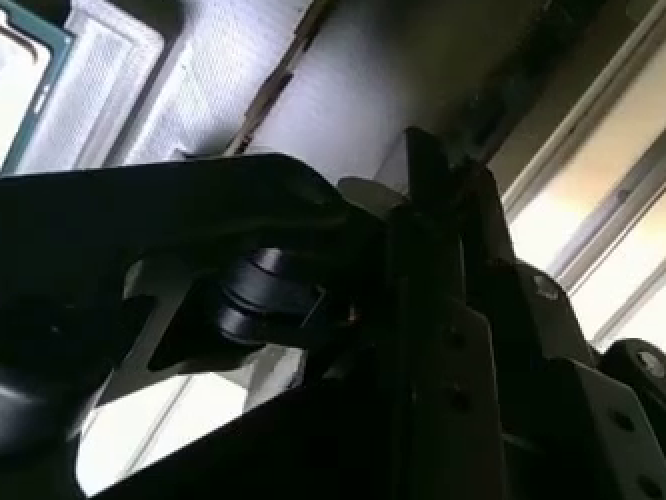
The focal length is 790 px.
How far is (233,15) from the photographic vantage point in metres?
0.15

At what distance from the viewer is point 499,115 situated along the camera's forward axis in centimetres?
15.4

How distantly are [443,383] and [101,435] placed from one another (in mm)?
154

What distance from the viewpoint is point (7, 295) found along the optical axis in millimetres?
76

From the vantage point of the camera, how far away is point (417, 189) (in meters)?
0.14

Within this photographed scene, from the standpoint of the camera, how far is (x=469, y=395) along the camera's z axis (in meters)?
0.08

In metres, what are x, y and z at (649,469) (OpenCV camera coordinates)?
(0.033, 0.023, 0.081)

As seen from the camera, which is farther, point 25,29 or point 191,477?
point 25,29

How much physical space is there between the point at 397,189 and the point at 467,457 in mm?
75

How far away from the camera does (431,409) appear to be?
7.8 cm

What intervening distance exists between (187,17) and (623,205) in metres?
0.10

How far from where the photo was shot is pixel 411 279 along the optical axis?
3.94 inches

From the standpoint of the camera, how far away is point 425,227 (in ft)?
0.39

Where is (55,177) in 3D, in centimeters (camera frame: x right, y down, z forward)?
(-3.1, -0.8, 9.2)

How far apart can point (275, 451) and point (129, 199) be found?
0.04 metres

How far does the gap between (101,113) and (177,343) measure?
0.216 ft

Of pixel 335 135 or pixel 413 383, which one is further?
pixel 335 135

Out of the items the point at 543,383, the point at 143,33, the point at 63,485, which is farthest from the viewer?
the point at 143,33

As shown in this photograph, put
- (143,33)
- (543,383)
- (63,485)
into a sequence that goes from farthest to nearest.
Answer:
(143,33) → (543,383) → (63,485)

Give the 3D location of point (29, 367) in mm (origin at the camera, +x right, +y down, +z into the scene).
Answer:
(-26, 10, 71)

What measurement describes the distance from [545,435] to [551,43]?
8.4cm

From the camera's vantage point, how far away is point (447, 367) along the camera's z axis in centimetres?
8.5

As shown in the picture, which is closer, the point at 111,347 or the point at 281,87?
the point at 111,347
